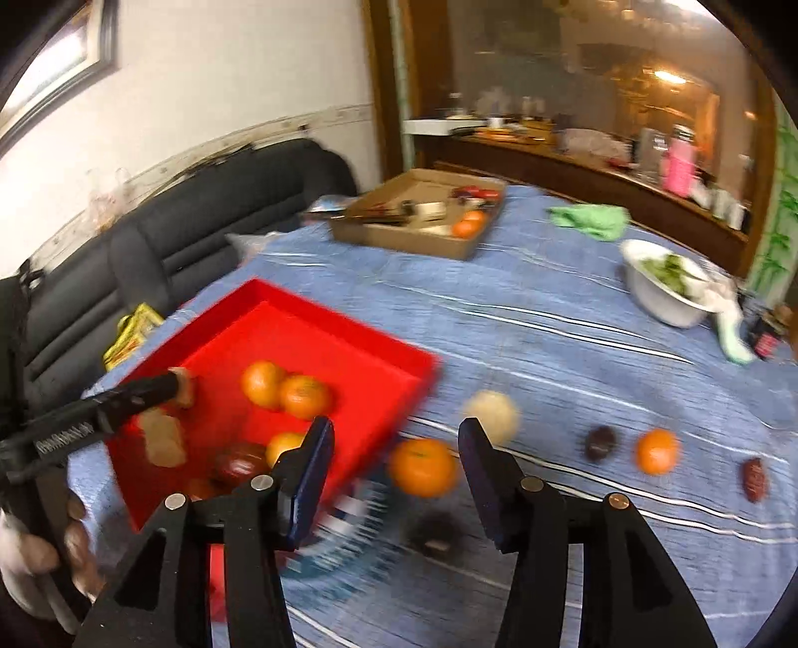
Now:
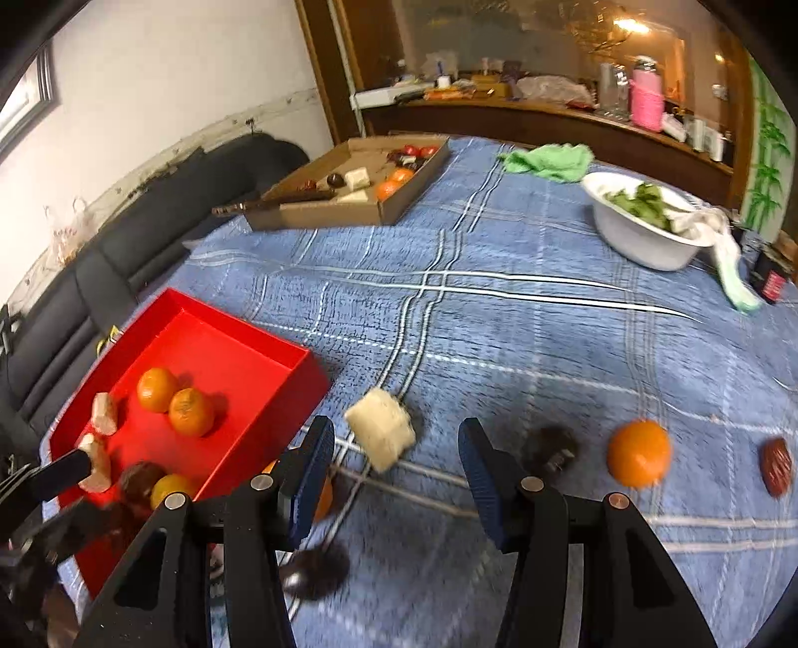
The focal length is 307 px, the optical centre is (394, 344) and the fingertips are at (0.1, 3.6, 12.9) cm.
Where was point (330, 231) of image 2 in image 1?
[412, 256]
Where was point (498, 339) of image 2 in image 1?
[561, 366]
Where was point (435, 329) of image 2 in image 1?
[517, 353]
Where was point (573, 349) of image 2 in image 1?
[612, 379]
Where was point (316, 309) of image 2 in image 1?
[416, 324]
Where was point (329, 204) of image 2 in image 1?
[414, 232]
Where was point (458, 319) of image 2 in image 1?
[533, 347]
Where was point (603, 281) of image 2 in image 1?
[633, 331]
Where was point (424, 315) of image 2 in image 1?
[507, 341]
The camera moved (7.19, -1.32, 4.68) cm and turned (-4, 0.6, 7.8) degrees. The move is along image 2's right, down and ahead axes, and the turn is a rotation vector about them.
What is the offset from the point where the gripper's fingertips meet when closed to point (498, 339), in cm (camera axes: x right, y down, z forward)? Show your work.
In image 1: (561, 366)
Lens distortion: too large to triangulate
Depth ≈ 17.6 cm
Right of the camera ≈ 6.2 cm
Down from the camera ≈ -0.3 cm
Offset = (right, down, depth) - fingertips = (6.2, -0.3, 17.6) - (0.1, 3.6, 12.9) = (6.1, -3.9, 4.7) cm
Between the fingers? no
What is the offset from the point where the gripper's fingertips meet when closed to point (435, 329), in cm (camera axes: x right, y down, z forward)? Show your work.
In image 1: (517, 353)
Lens distortion: too large to triangulate
Depth ≈ 19.0 cm
Right of the camera = (x - centre x) · depth / focal length = (435 - 394) · 19.0 / 307 = 2.5 cm
Down from the camera = (y - centre y) · depth / focal length = (329 - 344) · 19.0 / 307 = -0.9 cm
Offset = (right, down, depth) - fingertips = (2.5, -0.9, 19.0) - (0.1, 3.6, 12.9) = (2.4, -4.5, 6.1) cm
Between the fingers? no
